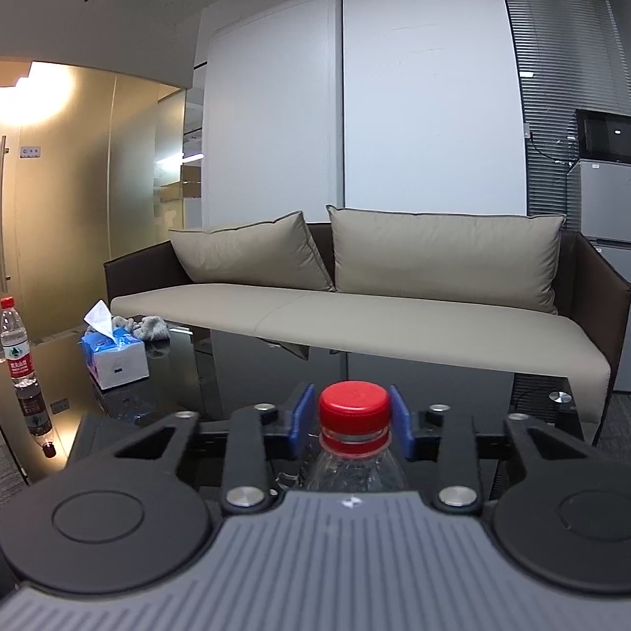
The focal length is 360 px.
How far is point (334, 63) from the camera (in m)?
1.690
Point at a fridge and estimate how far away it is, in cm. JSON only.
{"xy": [622, 205], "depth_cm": 121.0}
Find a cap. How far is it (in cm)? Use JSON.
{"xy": [353, 408], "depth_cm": 11.8}
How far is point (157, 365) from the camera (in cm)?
67.1
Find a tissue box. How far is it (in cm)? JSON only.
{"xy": [113, 364], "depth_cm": 54.4}
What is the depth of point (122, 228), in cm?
283.8
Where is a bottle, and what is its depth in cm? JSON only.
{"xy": [345, 448], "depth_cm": 12.4}
